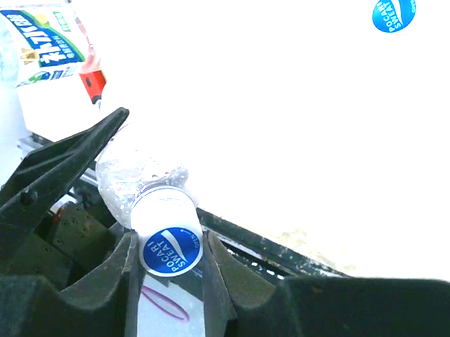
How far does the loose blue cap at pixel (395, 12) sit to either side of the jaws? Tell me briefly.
Probably 0.142 m to the right.

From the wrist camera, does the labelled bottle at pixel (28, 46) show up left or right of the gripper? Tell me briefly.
The labelled bottle at pixel (28, 46)? left.

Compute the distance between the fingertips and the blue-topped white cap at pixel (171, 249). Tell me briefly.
About 0.008 m from the blue-topped white cap at pixel (171, 249).

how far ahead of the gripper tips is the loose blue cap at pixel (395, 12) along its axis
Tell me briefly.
Something like 0.133 m.

